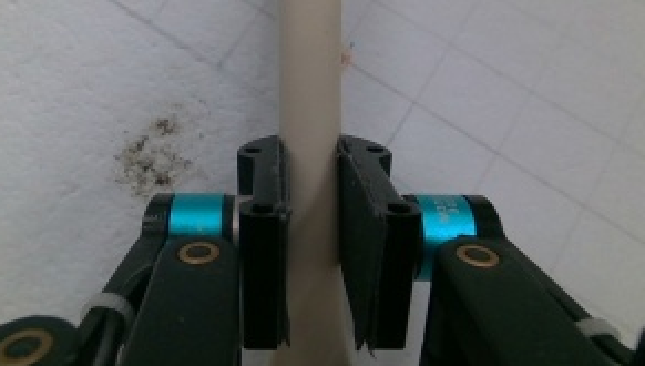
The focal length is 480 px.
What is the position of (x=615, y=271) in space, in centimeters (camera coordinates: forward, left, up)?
(12.5, -6.9, -2.1)

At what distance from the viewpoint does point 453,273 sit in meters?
0.068

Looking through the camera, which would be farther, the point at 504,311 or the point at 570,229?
the point at 570,229

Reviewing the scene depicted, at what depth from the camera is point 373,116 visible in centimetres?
12.6

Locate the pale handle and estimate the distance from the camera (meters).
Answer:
(309, 56), 0.093 meters

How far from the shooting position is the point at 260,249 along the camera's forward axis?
0.243 feet

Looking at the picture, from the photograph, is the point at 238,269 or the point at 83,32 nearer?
the point at 238,269

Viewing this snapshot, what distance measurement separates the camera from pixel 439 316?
0.241 feet

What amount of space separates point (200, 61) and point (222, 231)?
65 millimetres

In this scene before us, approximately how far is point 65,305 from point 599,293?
0.418 feet

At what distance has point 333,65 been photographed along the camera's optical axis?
0.095 m

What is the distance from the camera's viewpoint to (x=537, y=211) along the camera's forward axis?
126 mm

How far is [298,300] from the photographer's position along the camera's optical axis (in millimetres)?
94

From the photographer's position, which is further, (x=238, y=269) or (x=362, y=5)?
(x=362, y=5)

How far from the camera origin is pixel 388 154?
9.3 cm

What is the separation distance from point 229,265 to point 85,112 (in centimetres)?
7.8

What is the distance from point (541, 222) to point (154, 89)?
103 mm

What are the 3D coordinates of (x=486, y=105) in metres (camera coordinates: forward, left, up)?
(0.129, -0.042, 0.020)
